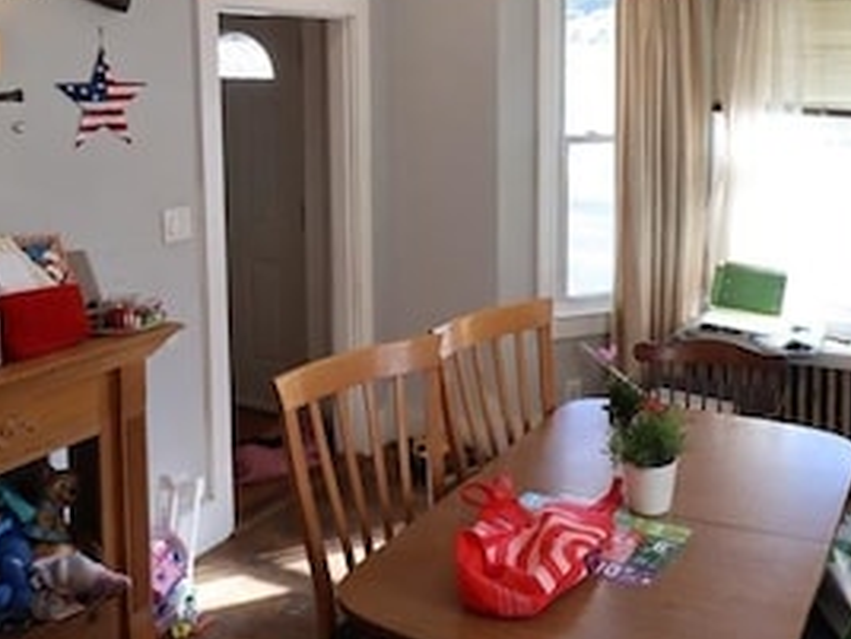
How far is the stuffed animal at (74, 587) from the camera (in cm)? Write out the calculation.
Opposite edges: (32, 584), (130, 584)
True span: about 25.8 cm
Span in the image = 130 - 32 = 98 px
Focal length: about 980 px
Distance from the camera = focal length * true span / span in the image = 980 * 25.8 / 98 = 258.0 cm
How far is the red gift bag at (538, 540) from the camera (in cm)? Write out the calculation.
Opposite edges: (455, 544), (612, 544)
True span: about 28.3 cm
Span in the image = 612 - 455 = 157 px
Distance from the camera = focal length * true span / span in the image = 980 * 28.3 / 157 = 176.6 cm
